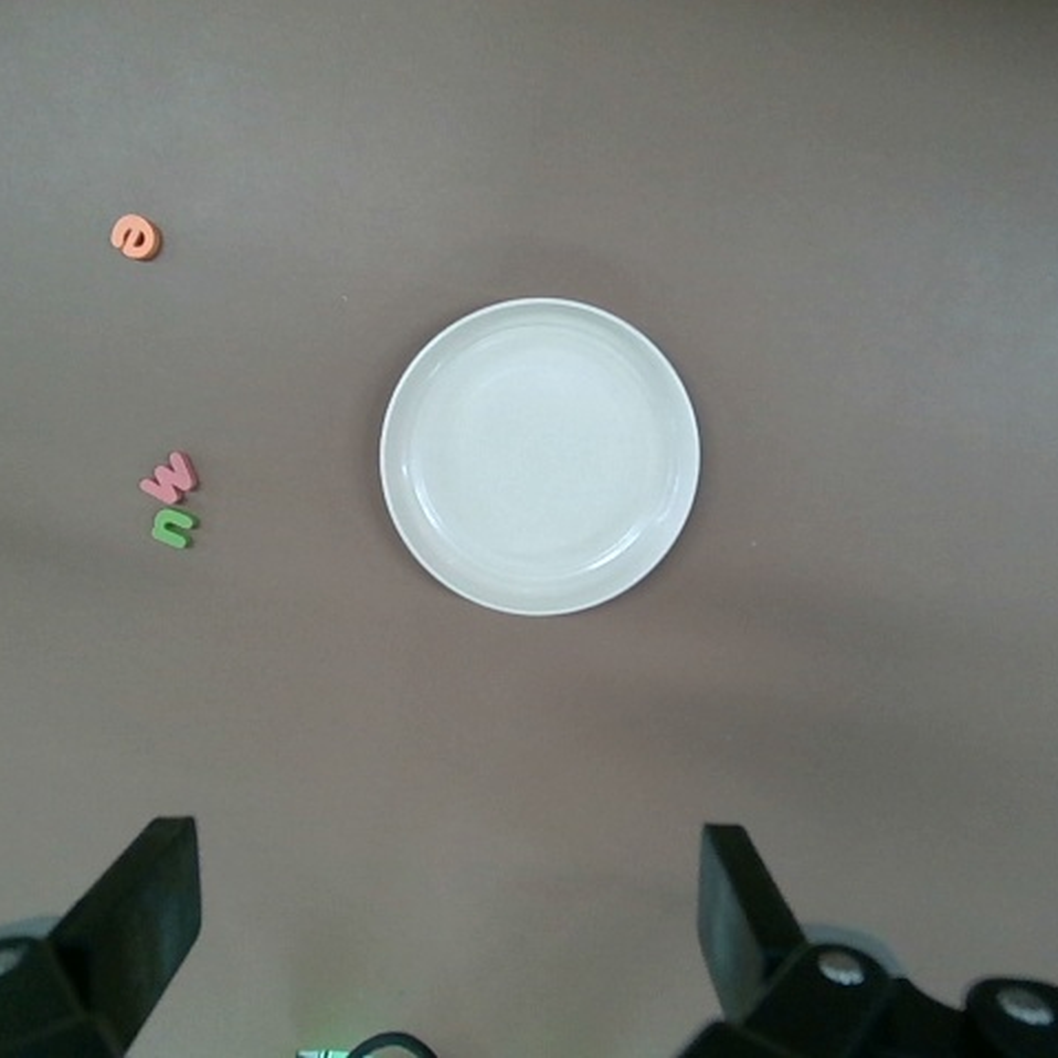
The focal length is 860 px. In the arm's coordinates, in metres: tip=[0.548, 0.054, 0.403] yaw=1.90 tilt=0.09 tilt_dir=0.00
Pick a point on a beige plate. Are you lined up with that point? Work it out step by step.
Beige plate: at (542, 456)
Spot straight below the gripper: (508, 500)
Offset right in the picture ~ 0.023 m
Offset up in the picture ~ 0.029 m
Picture right, in the arm's axes = (cos(yaw), sin(yaw)) = (cos(1.90), sin(1.90)) = (-0.323, 0.946)
Picture up, in the arm's axes = (-sin(yaw), cos(yaw)) = (-0.946, -0.323)
Move = offset right * picture right + offset up * picture up = 0.023 * (-0.323, 0.946) + 0.029 * (-0.946, -0.323) = (-0.035, 0.012) m
Target = tip + move = (0.548, 0.054) + (-0.035, 0.012) = (0.513, 0.066) m
Distance to move = sqrt((-0.035)**2 + 0.012**2) = 0.037 m
Lined up (within 0.02 m)? 0.037 >= 0.02, so no
